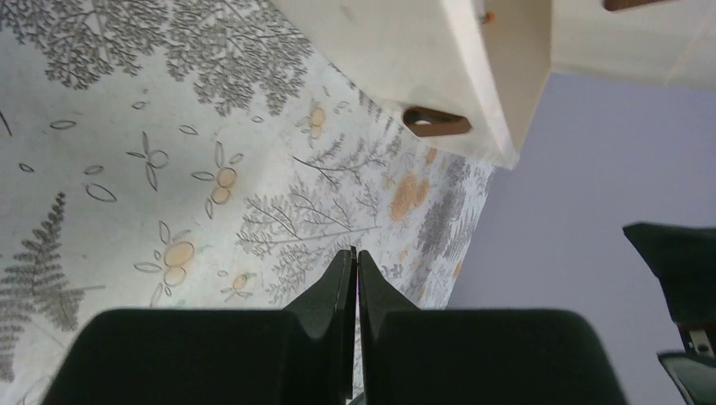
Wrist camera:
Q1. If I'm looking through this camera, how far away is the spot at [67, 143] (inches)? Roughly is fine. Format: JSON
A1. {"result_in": 4}

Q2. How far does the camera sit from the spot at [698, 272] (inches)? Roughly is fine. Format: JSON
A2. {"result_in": 11}

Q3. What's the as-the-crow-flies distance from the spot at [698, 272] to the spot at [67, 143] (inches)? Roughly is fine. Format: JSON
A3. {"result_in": 15}

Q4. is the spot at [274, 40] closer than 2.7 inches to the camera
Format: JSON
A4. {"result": false}

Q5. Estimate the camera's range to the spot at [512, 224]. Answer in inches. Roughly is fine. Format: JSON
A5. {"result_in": 27}

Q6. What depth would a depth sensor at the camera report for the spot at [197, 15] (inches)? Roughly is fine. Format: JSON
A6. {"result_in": 5}

